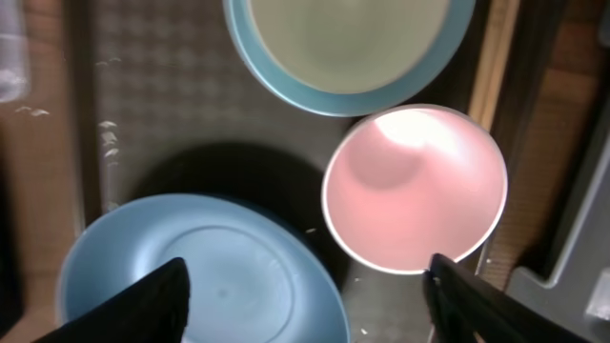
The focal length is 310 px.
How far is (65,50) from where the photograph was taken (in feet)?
0.705

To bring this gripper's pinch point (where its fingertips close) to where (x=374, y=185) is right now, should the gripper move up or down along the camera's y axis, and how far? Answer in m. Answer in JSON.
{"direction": "up", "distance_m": 0.024}

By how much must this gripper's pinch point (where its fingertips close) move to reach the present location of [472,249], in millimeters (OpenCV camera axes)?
(74, -1, 38)

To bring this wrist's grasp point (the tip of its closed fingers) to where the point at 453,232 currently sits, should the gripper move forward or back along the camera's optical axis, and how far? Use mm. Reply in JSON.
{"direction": "forward", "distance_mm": 53}

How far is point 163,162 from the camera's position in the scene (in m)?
0.231

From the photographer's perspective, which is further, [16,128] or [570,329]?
[16,128]

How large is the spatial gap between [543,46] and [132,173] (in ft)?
0.963

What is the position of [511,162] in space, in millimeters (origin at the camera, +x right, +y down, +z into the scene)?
(142, -5, 209)

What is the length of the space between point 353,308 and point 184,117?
0.639ft

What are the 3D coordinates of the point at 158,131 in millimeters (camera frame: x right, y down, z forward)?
(-105, -28, 226)

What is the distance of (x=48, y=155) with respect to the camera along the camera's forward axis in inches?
9.48

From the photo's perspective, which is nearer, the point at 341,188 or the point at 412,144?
the point at 341,188

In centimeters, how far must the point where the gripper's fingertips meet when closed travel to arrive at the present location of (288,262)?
15.2

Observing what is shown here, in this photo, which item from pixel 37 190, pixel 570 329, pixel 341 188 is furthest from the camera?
pixel 37 190

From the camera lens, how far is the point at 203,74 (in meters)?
0.212

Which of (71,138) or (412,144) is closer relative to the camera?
(412,144)

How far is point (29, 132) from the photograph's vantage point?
0.238m

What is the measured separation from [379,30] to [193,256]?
0.709ft

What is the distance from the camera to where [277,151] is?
0.220 meters

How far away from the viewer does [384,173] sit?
0.214 meters

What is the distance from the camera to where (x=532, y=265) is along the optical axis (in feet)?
0.731

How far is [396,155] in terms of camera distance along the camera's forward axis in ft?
0.694

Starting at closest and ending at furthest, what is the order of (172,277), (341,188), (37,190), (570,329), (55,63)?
(172,277)
(341,188)
(570,329)
(55,63)
(37,190)

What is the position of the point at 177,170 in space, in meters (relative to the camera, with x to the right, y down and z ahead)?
(-0.093, 0.000, 0.231)

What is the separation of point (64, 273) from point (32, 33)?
0.558 ft

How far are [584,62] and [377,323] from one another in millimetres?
228

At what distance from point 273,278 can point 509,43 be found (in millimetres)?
231
